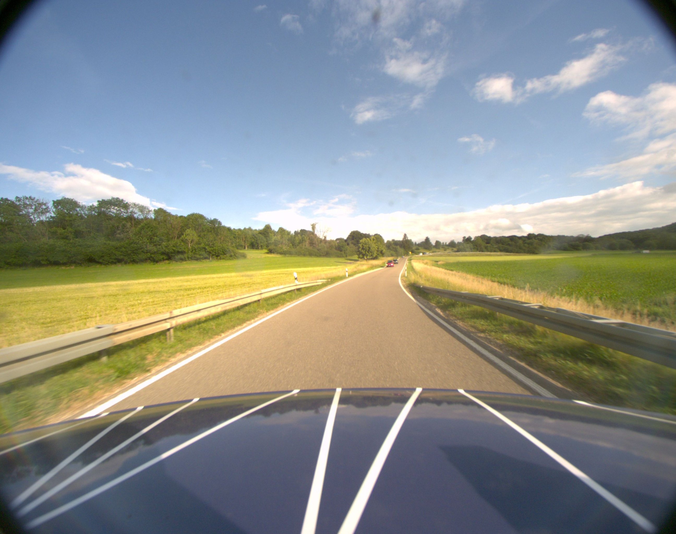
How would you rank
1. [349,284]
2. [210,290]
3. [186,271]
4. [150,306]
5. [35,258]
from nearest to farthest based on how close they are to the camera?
[349,284] < [150,306] < [210,290] < [186,271] < [35,258]

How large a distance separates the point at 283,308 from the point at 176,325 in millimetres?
4767

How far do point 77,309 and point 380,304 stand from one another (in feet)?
98.3

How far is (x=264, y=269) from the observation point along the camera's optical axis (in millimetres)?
69927

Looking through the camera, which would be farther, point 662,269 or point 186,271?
point 186,271

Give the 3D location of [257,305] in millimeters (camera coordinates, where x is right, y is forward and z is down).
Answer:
(-2908, 8453, 1266)

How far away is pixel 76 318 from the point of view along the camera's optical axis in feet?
63.2

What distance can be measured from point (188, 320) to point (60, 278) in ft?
271

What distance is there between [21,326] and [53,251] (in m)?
89.2

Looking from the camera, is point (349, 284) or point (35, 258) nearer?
point (349, 284)

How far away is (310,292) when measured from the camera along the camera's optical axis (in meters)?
13.8

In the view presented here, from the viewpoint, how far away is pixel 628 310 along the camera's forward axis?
1575 centimetres

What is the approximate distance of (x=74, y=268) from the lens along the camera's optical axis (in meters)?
74.3

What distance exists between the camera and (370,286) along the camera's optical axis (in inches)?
708

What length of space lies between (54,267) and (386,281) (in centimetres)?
10951

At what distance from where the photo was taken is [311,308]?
9.32 m

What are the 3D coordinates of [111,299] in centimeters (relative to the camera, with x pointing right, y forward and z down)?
(-2607, 2715, 347)

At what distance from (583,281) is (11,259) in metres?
136

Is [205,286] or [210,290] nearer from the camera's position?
[210,290]

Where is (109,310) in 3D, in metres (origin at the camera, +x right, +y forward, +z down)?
(-20.96, 21.66, 3.73)

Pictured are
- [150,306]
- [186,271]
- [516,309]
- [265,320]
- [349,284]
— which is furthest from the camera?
[186,271]

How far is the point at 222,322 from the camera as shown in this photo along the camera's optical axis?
6558mm

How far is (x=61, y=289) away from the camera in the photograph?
3711 centimetres
